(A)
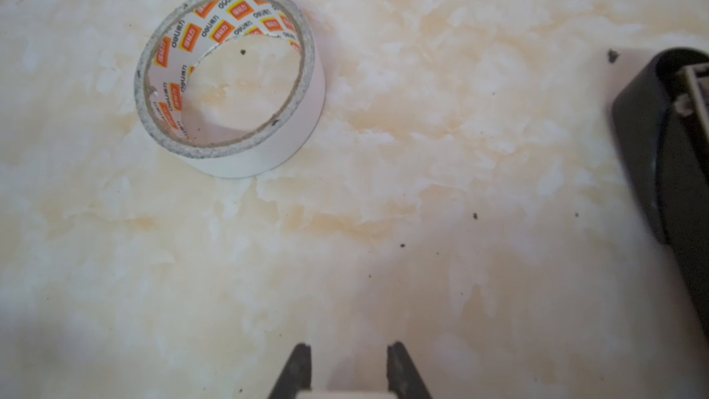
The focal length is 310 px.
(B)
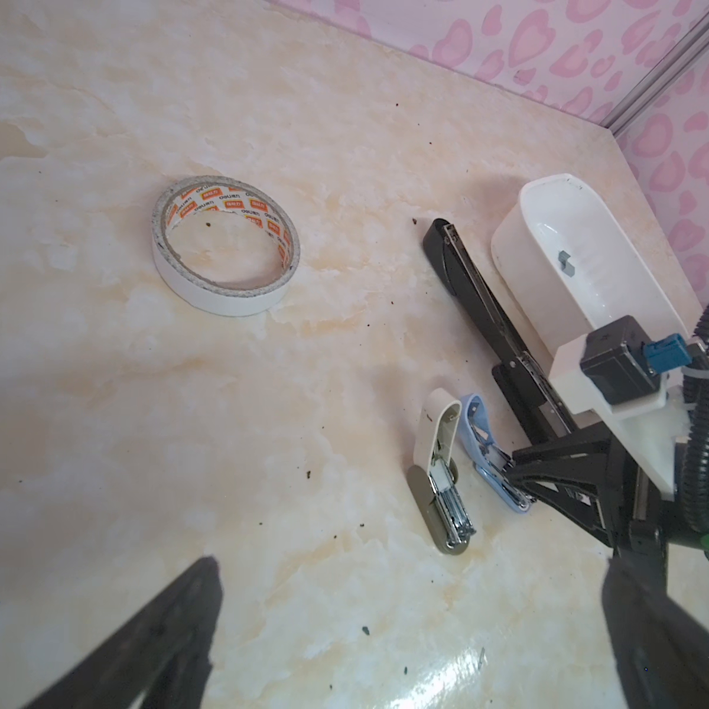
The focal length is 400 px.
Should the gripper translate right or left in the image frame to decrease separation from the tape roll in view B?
Left
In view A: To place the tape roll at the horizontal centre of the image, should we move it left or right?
Right
